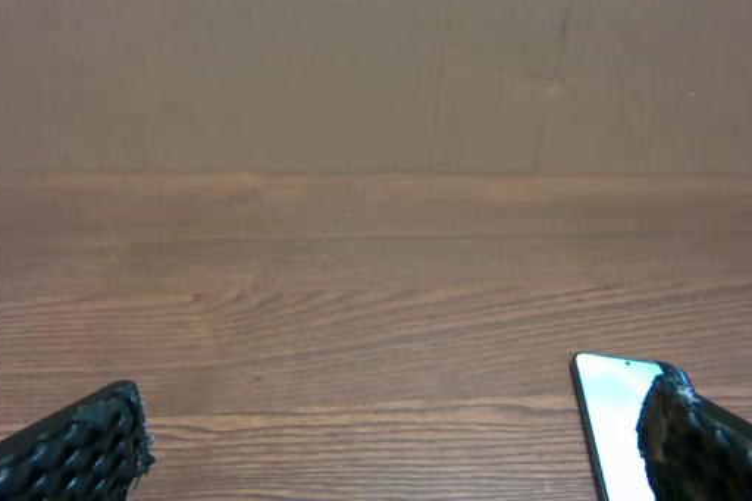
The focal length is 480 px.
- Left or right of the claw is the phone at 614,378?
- right
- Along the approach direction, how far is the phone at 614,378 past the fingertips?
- 177 millimeters
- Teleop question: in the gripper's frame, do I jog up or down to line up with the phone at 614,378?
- down
